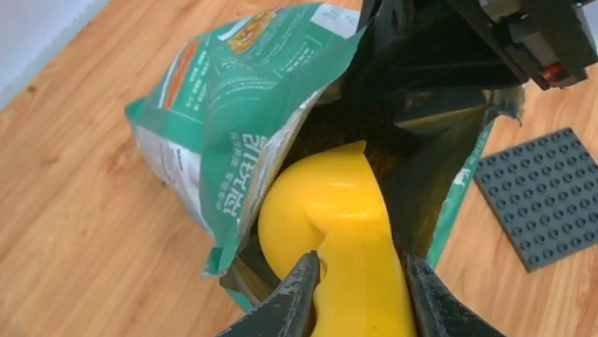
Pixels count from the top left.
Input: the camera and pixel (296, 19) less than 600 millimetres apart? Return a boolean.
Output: True
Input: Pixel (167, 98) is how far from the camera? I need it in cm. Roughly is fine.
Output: 39 centimetres
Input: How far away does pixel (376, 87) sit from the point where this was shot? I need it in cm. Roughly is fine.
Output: 21 centimetres
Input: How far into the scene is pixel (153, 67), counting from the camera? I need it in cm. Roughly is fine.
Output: 62 centimetres
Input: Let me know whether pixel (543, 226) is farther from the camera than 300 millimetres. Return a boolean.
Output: True
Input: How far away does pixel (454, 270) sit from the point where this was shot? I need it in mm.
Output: 465 millimetres
